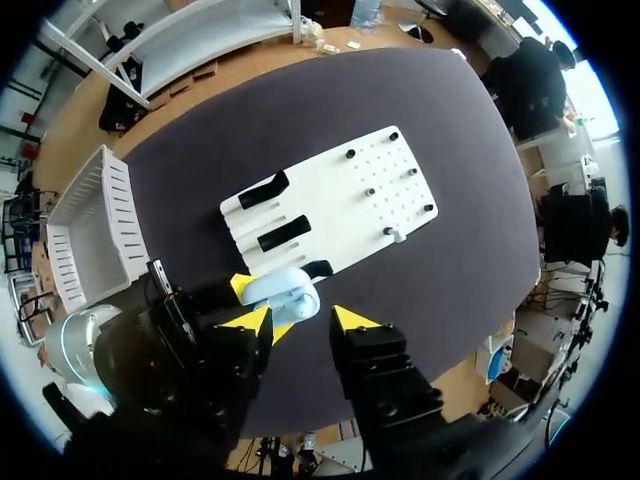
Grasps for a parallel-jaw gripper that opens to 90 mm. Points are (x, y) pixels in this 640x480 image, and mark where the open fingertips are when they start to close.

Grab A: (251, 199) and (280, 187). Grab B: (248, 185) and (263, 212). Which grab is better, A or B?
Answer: B

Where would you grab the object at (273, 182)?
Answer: [[259, 179], [272, 207]]

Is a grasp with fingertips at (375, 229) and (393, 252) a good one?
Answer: No

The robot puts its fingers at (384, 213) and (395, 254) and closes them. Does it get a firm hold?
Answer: Yes

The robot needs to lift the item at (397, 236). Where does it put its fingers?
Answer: [[382, 242], [400, 225]]

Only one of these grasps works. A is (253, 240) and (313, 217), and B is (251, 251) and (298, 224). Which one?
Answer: A

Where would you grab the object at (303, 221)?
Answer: [[277, 219], [292, 248]]

